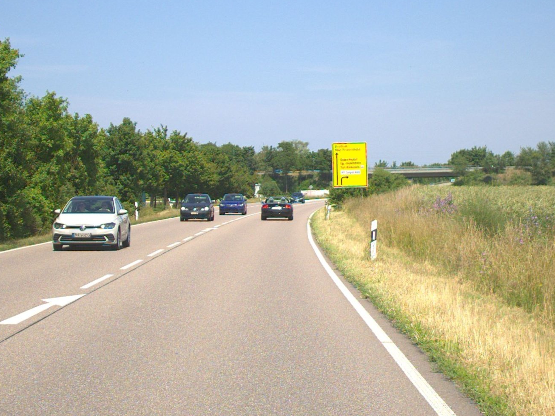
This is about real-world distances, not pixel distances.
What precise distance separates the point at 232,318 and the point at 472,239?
13.6 metres

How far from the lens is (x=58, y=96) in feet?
198

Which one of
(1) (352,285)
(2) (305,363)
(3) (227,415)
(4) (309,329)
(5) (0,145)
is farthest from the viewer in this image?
(5) (0,145)

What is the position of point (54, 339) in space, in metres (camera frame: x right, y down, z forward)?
(-2.28, 1.34, 14.86)

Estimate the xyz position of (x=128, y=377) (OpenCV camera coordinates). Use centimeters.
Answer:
(-123, 139, 1199)

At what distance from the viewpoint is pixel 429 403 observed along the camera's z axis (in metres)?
10.7

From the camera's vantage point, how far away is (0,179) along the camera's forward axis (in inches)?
1856

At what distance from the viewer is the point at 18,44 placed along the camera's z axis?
131ft

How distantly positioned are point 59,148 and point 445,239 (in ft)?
94.4

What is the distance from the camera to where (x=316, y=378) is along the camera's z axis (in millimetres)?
12006

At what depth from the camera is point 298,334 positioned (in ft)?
51.8

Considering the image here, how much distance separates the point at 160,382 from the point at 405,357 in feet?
9.32

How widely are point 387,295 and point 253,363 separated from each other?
8062 millimetres

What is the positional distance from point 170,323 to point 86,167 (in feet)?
171

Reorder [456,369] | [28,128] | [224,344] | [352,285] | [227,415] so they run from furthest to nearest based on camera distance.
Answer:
[28,128], [352,285], [224,344], [456,369], [227,415]

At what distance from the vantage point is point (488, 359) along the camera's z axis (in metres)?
12.8

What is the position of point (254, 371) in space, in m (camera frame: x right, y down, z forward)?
(-0.19, 1.39, 12.43)

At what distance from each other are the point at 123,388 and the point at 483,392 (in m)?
2.77

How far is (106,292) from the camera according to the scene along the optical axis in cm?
2179

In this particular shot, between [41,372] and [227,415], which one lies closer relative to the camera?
[227,415]

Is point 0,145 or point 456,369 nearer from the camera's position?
point 456,369

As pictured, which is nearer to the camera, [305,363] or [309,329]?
[305,363]

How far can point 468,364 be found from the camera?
41.3 feet
